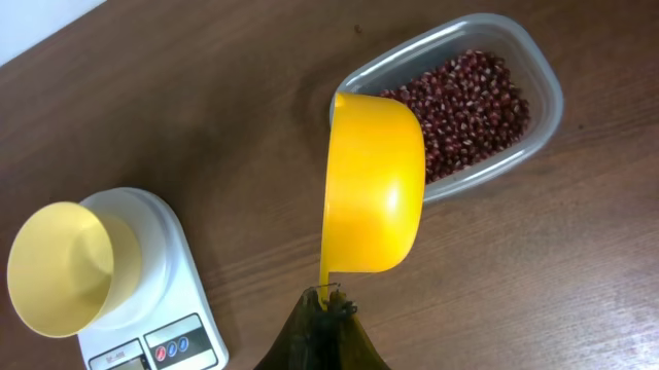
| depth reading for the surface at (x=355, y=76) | 27.0 cm. |
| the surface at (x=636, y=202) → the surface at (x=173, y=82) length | 48.1 cm. |
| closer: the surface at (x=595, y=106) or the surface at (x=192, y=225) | The surface at (x=595, y=106). |
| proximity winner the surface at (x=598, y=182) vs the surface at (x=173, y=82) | The surface at (x=598, y=182). |
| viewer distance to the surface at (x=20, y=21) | 42.3 cm. |
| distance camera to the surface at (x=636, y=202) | 27.7 cm. |
